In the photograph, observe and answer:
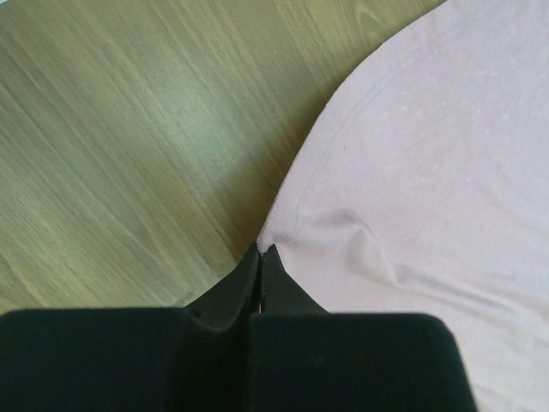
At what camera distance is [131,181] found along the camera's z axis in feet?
0.680

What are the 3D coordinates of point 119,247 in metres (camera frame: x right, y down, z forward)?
(-0.099, 0.024, 0.210)

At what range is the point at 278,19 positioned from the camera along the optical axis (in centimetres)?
22.0

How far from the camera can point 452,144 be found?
266mm

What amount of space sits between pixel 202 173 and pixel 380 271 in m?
0.152

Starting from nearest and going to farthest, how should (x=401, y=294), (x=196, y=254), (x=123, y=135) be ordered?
(x=123, y=135) → (x=196, y=254) → (x=401, y=294)

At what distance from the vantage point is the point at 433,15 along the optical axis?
0.247m

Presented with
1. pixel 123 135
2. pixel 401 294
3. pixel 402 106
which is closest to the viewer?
pixel 123 135

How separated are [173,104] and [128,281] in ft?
0.382

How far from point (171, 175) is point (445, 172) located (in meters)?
0.210

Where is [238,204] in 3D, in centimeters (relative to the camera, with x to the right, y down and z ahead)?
(-2.6, -0.4, 22.9)

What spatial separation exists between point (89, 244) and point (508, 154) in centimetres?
32.9

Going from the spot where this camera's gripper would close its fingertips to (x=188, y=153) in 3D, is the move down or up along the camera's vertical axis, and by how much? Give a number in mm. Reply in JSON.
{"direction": "up", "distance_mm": 55}

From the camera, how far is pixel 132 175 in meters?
0.207

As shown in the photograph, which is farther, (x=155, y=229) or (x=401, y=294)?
(x=401, y=294)

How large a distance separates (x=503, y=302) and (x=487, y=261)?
4.7 cm

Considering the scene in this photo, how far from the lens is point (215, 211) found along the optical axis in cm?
22.5

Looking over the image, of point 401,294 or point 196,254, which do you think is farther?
point 401,294

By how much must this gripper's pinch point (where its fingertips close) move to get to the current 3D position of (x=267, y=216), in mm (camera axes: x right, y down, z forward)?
(0, -14, 85)

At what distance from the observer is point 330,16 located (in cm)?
23.0

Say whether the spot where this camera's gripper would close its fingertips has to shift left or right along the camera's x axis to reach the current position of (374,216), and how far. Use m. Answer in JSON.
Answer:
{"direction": "right", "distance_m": 0.081}

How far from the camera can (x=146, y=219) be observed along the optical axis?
213mm

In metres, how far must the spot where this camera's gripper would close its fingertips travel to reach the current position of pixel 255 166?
0.094

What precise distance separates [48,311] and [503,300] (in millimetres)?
366

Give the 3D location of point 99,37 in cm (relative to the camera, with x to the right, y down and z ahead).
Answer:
(-10.3, -10.0, 19.2)

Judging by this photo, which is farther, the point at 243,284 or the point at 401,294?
the point at 401,294

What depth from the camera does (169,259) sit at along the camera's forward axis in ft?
0.723
